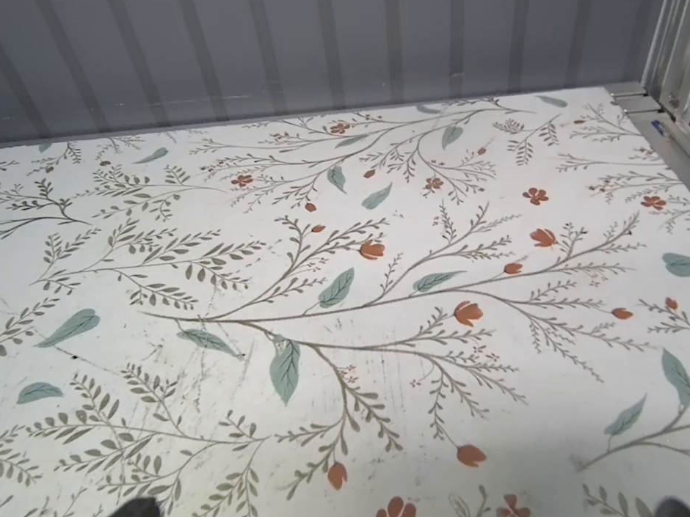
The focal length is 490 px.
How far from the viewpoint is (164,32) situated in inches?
17.39

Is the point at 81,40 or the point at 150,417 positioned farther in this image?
the point at 81,40

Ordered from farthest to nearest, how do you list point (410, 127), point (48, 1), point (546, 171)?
1. point (48, 1)
2. point (410, 127)
3. point (546, 171)

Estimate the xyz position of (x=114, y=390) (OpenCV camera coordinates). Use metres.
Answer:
(-0.113, 0.061, 0.265)

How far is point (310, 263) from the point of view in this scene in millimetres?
307

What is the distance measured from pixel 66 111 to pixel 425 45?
0.34 meters

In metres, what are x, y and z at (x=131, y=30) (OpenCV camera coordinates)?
(-0.179, -0.183, 0.442)

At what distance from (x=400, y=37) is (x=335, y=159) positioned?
0.445 feet

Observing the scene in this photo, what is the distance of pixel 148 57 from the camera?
457mm

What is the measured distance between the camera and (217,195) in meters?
0.37

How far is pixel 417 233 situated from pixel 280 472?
15.5cm

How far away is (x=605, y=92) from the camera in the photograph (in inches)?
15.81

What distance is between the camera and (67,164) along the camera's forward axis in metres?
0.43

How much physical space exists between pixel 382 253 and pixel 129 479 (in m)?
0.17

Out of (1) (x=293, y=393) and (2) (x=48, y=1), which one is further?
(2) (x=48, y=1)

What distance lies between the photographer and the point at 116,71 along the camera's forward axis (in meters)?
0.47

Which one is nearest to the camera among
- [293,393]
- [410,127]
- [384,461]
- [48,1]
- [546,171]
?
[384,461]

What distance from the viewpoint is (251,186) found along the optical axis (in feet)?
1.23

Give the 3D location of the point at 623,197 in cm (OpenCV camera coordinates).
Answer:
(18.5, -3.8, 30.6)

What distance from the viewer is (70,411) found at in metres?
0.26

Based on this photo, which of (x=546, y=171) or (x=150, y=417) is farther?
(x=546, y=171)

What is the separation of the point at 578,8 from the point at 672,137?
5.35 inches

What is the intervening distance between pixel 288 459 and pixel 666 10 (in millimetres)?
457
